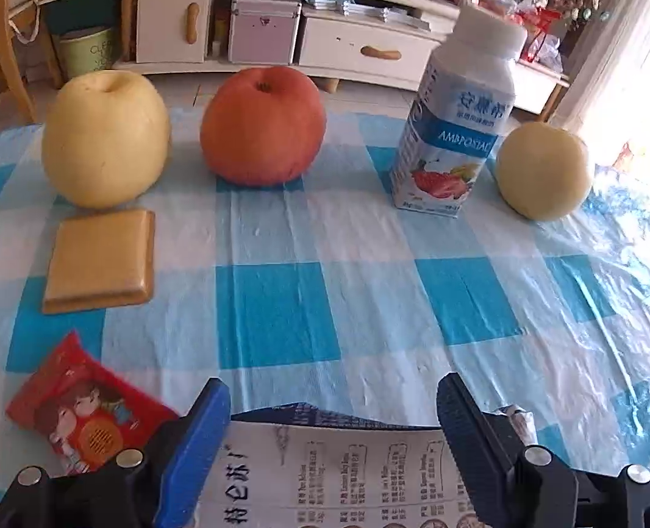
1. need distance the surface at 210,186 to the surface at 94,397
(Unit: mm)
Approx. 147 mm.
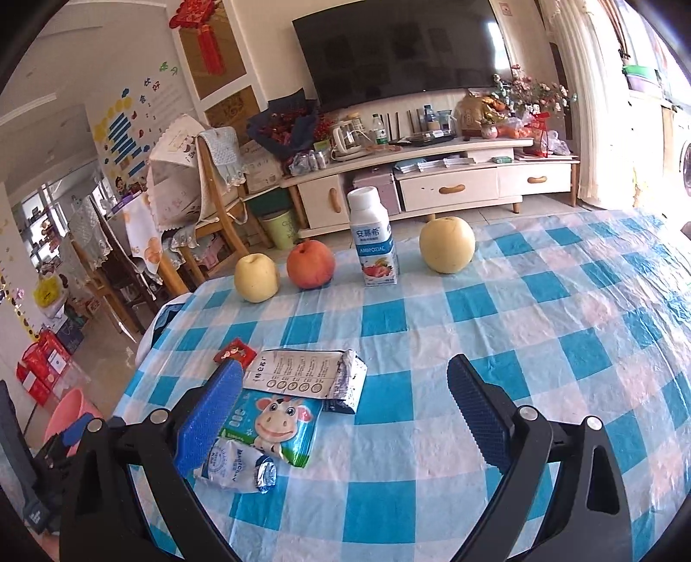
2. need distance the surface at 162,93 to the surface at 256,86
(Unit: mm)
Approx. 915 mm.
